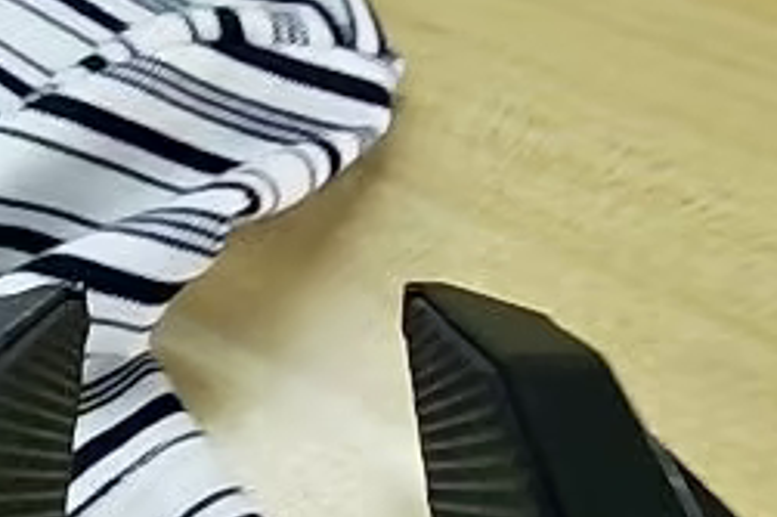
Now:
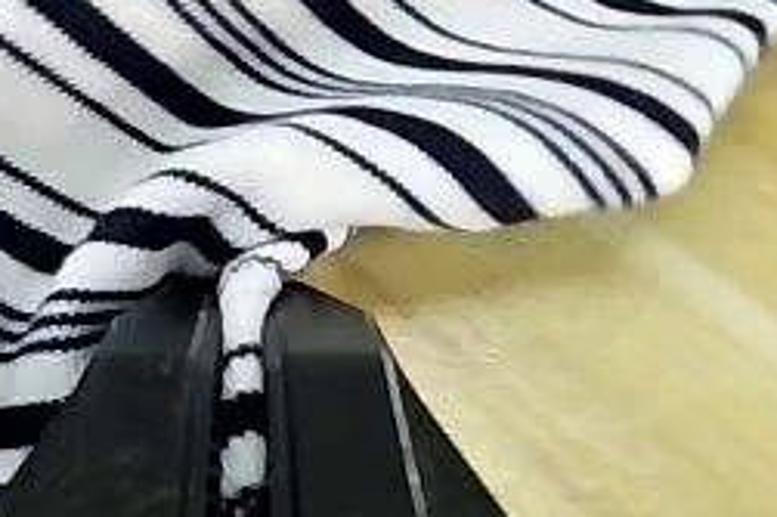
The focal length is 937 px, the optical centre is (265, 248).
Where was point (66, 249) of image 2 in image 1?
out of view
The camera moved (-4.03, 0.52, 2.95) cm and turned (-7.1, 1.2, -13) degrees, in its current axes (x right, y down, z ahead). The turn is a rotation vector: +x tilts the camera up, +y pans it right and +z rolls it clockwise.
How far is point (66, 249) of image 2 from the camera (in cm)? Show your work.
Match in image 1: out of view, so can't triangulate
Depth by eye ≈ 10.1 cm
